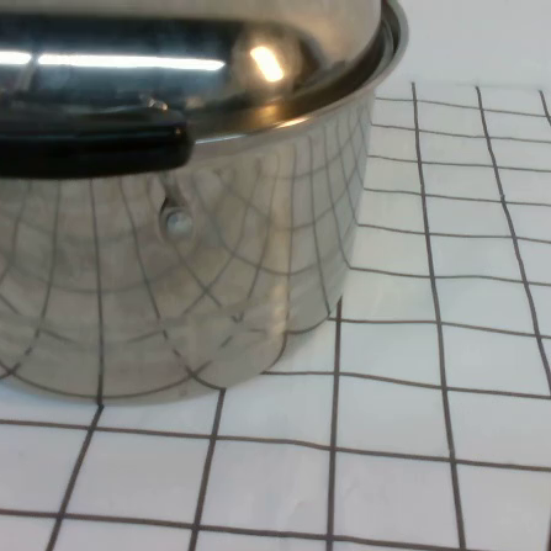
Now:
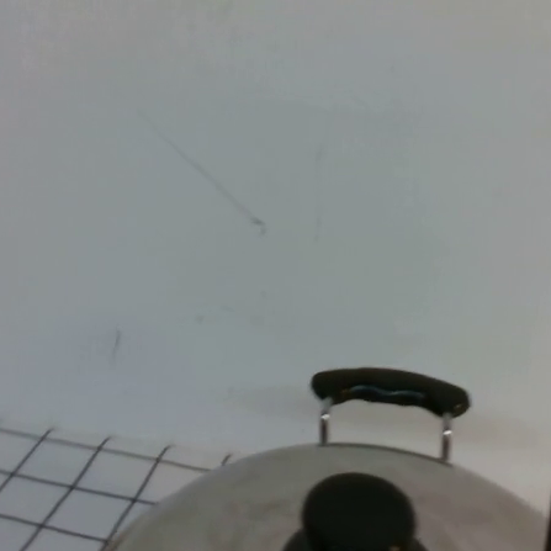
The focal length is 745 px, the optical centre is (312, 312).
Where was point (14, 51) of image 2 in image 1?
out of view
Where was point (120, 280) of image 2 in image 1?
out of view
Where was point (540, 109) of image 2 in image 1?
out of view
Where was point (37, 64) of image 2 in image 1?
out of view
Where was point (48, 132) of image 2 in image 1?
out of view
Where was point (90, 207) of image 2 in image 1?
out of view
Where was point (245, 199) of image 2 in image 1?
out of view
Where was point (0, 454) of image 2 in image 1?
out of view
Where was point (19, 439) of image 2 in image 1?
out of view
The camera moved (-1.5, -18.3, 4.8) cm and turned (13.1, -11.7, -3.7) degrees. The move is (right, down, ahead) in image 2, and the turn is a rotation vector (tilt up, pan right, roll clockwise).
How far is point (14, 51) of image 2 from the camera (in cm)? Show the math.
Same point in image 1: out of view, so can't triangulate
Depth ≈ 44.6 cm
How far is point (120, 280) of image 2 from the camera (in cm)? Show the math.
Same point in image 1: out of view, so can't triangulate
Depth ≈ 51.5 cm
